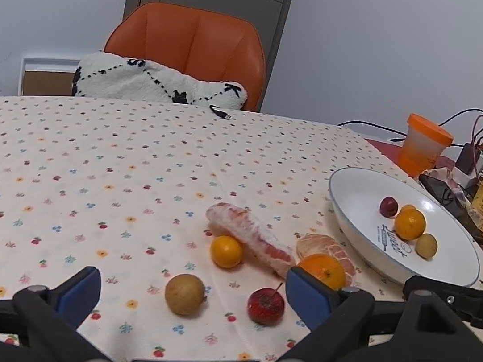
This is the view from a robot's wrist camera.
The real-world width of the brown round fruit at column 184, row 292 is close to 25 mm.
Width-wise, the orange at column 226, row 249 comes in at 24 mm.
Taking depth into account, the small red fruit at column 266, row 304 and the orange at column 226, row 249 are 53 mm apart.
